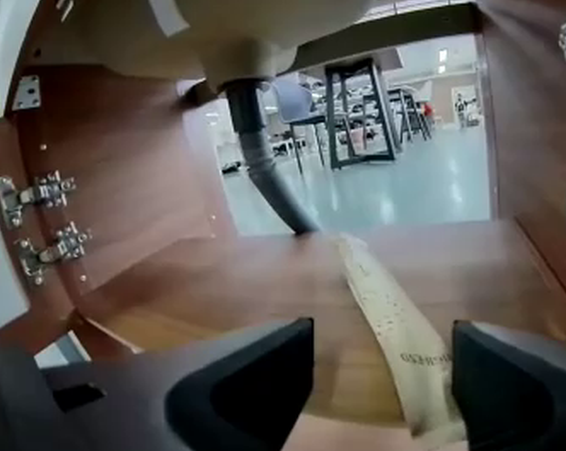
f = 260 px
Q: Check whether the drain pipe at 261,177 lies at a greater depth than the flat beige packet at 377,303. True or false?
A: true
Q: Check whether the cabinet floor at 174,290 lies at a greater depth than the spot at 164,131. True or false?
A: false
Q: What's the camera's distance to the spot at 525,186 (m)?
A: 0.158 m
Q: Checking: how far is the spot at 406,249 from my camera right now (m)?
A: 0.226 m
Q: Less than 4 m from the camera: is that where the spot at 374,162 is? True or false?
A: true
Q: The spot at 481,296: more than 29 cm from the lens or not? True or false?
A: false
